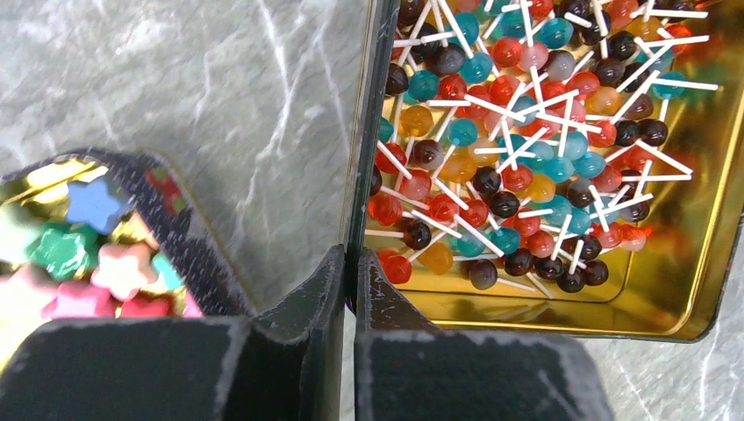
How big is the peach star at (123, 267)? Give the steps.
Actual span ≈ 2.3 cm
Endpoints: (122, 245), (125, 300)
Apparent span = √((125 - 122)² + (300 - 245)²) = 55 px
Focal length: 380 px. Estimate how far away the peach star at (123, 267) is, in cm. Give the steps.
Distance = focal length × actual span / apparent span = 380 × 2.3 / 55 = 15.9 cm
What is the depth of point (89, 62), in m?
0.154
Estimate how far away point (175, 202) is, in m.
0.149
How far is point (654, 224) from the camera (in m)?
0.203
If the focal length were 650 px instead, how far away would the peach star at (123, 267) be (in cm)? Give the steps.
Distance = focal length × actual span / apparent span = 650 × 2.3 / 55 = 27.2 cm
